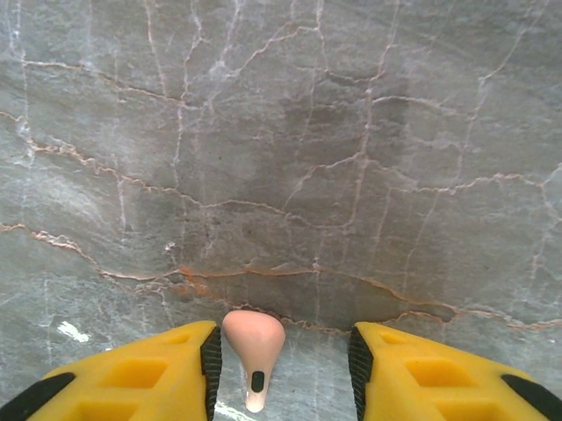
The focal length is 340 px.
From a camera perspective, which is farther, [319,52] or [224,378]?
[224,378]

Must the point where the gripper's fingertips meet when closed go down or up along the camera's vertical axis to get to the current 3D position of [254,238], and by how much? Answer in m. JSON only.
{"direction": "up", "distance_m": 0.027}

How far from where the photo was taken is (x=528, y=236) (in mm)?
80

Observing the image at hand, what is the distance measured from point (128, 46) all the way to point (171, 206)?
41 millimetres

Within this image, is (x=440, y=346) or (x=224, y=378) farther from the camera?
(x=224, y=378)

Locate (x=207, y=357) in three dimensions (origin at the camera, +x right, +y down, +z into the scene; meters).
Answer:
(-0.018, 0.035, 0.079)

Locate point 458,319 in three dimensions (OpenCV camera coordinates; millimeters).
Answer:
(45, 29, 87)

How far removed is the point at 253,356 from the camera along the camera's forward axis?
8.7 cm

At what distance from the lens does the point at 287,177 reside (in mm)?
85

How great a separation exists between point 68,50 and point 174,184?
1.68 inches

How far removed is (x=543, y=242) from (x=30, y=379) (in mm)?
158

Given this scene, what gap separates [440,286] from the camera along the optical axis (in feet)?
0.281

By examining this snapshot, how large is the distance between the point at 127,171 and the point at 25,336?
69 mm

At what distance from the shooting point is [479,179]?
79mm

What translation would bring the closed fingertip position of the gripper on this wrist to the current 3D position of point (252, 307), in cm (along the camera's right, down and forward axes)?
(-0.9, -0.7, 0.2)

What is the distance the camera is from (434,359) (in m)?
0.069

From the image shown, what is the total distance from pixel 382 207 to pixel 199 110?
5.1cm

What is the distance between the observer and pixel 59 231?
0.099 metres

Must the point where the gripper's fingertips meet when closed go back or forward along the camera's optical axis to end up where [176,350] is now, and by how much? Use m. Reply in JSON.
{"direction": "back", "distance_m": 0.021}

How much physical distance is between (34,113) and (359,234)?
0.301ft

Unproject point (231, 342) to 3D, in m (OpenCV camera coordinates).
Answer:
(-0.014, 0.036, 0.090)

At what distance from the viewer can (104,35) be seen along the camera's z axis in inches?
3.29

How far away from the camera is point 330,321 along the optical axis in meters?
0.093

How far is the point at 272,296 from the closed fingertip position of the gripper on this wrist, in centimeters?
1.1
